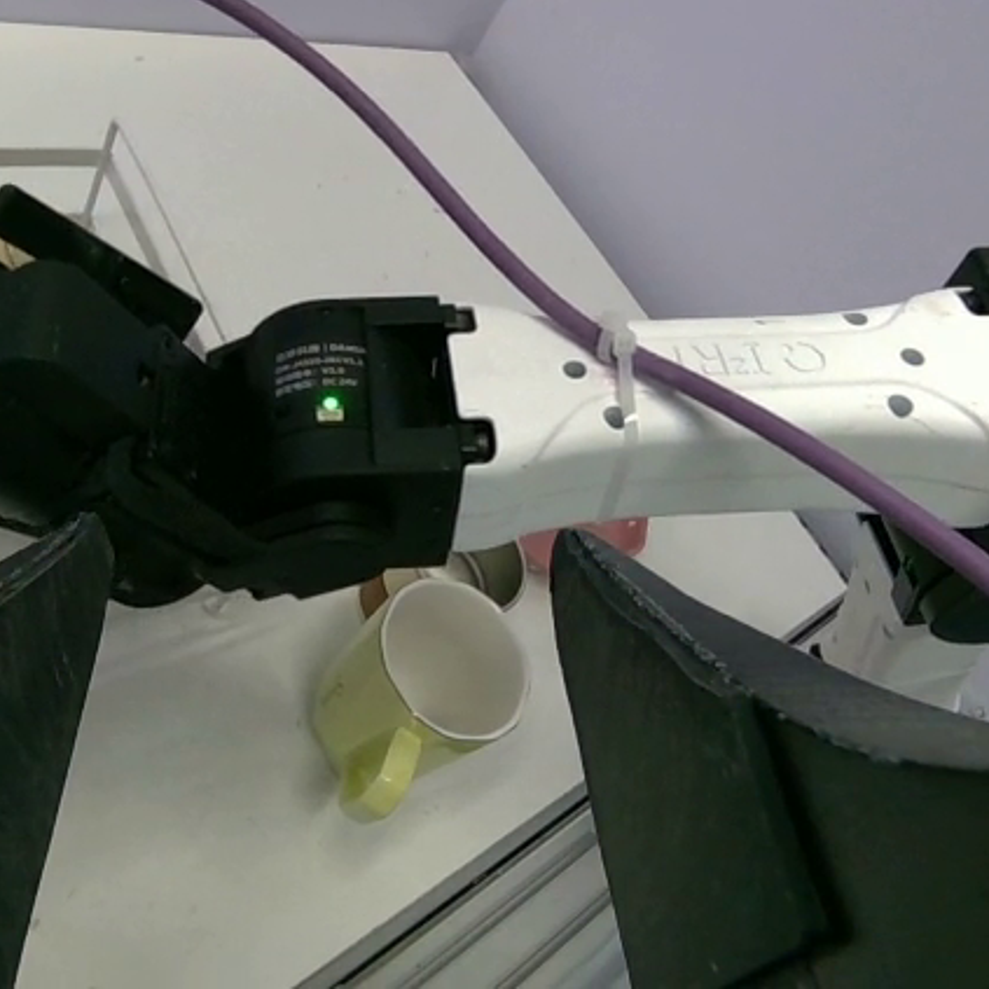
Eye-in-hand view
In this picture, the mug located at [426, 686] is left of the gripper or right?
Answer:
Going by the photo, right.
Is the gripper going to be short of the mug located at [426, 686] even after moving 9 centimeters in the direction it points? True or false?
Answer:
true
